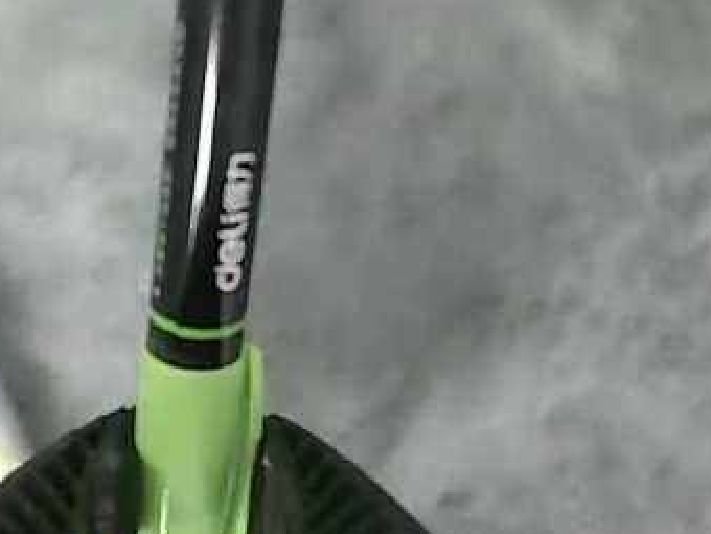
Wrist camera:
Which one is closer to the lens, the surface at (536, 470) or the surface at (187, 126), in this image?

The surface at (187, 126).

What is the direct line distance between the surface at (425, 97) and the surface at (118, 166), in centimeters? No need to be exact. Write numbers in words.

Four centimetres.

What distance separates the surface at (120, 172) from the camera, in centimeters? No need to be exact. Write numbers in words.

Thirteen centimetres.

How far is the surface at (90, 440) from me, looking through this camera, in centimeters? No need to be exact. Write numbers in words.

Twelve centimetres.

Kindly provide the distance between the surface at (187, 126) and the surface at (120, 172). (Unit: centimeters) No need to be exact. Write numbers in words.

Three centimetres.

